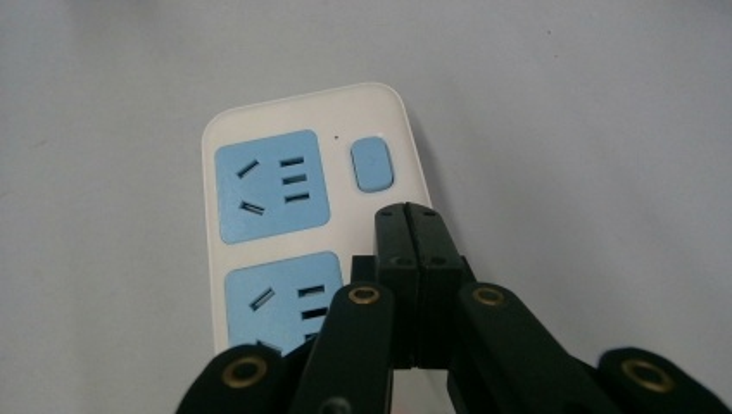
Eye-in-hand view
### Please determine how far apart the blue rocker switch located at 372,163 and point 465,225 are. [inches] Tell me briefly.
Between the blue rocker switch located at 372,163 and point 465,225, the distance is 1.8 in.

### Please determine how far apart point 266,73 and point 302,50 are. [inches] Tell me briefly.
Between point 266,73 and point 302,50, the distance is 0.8 in.

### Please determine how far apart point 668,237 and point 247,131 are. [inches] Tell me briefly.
Between point 668,237 and point 247,131, the distance is 6.1 in.

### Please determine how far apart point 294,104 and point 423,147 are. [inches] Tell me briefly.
Between point 294,104 and point 423,147, the distance is 2.2 in.

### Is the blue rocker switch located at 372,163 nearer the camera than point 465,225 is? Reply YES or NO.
YES

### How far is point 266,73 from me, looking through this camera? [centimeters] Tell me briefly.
Point 266,73 lies at roughly 16.8 cm from the camera.

